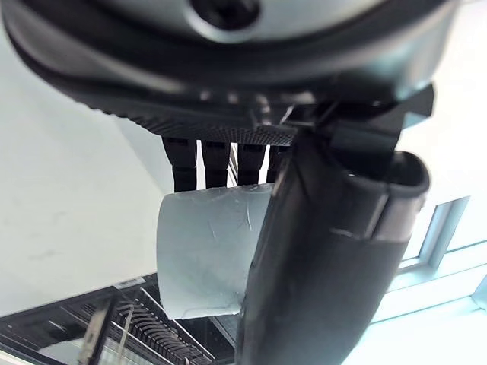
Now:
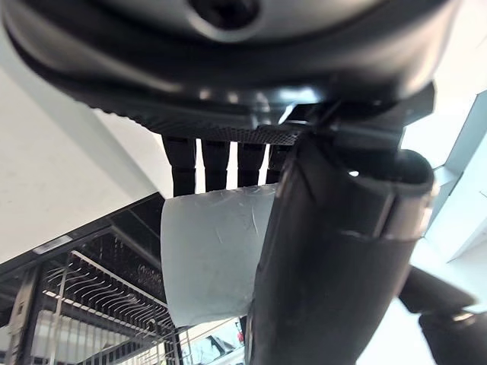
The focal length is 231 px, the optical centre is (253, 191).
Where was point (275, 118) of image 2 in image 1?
on the gripper
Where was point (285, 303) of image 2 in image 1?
on the gripper
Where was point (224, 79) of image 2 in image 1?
on the gripper
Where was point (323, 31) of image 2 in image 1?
on the gripper
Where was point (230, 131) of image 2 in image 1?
on the gripper
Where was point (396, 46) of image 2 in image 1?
on the gripper
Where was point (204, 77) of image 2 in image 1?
on the gripper
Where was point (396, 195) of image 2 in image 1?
on the gripper
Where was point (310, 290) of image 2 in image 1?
on the gripper
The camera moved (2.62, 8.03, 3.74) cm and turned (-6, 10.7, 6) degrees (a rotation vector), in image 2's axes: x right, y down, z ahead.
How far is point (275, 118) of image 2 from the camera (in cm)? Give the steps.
Match in image 1: it moves with the camera, so can't triangulate
Estimated depth ~ 6.1 cm
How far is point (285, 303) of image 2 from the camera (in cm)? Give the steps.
Match in image 1: it moves with the camera, so can't triangulate
Estimated depth ~ 6.7 cm
